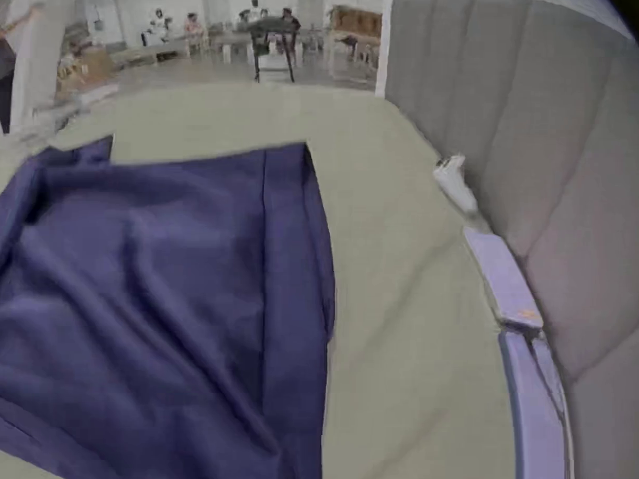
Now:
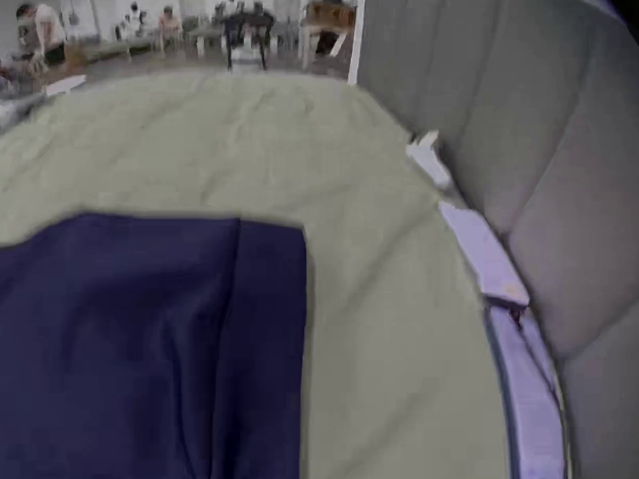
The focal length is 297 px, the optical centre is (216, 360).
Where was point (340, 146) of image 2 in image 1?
[373, 171]
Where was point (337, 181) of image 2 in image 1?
[372, 209]
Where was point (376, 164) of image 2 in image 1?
[405, 189]
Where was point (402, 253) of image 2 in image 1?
[428, 278]
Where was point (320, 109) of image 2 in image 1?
[352, 130]
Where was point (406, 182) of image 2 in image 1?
[433, 207]
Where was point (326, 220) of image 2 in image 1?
[363, 248]
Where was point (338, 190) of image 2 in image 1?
[372, 218]
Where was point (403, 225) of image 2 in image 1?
[429, 252]
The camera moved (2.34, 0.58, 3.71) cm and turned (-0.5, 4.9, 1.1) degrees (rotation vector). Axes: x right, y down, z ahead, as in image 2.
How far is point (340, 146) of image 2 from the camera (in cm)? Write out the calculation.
In image 1: (373, 171)
Lens distortion: too large to triangulate
Estimated depth ≈ 27.9 cm
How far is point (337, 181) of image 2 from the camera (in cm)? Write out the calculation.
In image 1: (372, 209)
Lens distortion: too large to triangulate
Estimated depth ≈ 24.2 cm
